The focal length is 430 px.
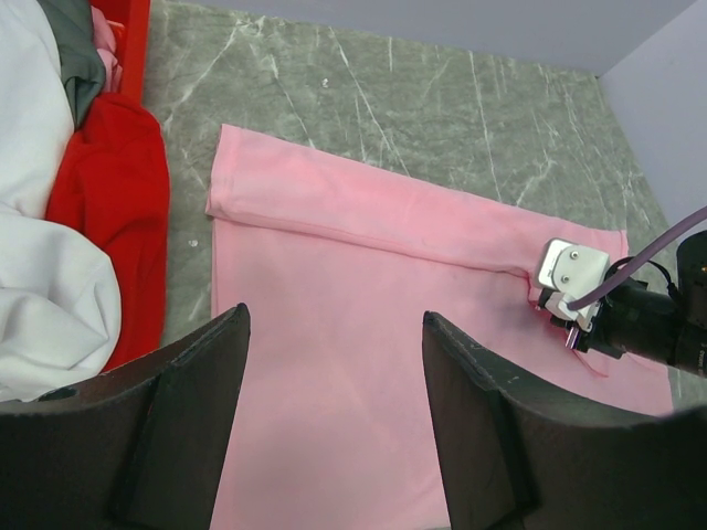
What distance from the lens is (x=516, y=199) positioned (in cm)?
57.7

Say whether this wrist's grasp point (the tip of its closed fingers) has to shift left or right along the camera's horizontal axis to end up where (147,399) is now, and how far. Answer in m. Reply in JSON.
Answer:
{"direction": "left", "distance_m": 0.031}

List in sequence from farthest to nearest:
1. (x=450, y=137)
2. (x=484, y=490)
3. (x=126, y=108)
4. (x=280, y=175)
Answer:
(x=450, y=137), (x=280, y=175), (x=126, y=108), (x=484, y=490)

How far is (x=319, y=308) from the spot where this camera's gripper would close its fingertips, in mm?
247

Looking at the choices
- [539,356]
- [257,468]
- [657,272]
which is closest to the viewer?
[257,468]

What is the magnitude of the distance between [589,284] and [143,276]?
0.32 m

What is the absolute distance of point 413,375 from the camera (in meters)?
0.41

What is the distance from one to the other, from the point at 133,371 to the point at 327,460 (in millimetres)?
295

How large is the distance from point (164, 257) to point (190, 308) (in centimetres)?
5.4

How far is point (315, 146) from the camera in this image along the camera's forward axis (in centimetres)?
45.9

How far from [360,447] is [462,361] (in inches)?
11.81

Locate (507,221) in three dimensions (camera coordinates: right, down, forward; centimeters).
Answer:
(19.7, -5.9, 54.5)

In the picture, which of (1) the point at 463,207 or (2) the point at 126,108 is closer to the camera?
(2) the point at 126,108

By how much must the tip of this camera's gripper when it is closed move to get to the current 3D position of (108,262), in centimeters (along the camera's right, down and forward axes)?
(-13.1, -2.1, 9.2)

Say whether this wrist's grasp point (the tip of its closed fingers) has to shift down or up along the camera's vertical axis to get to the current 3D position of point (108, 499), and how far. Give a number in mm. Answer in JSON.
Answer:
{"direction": "down", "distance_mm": 20}

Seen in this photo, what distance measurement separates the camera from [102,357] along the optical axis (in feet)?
0.74

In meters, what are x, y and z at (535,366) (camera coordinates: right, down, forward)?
(0.207, 0.111, 0.486)

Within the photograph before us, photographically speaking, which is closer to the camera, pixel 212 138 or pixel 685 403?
pixel 212 138

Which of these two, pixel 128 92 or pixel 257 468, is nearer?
pixel 128 92

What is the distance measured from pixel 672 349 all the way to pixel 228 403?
356mm

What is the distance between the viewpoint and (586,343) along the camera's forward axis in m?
0.37

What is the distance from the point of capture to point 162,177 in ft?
0.97

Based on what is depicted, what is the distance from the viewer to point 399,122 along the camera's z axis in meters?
0.53

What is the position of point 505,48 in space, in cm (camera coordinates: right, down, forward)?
(24.3, -34.8, 67.8)

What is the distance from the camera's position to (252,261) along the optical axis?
0.38 metres

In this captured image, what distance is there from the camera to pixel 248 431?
332 mm

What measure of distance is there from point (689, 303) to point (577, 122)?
1.697 feet
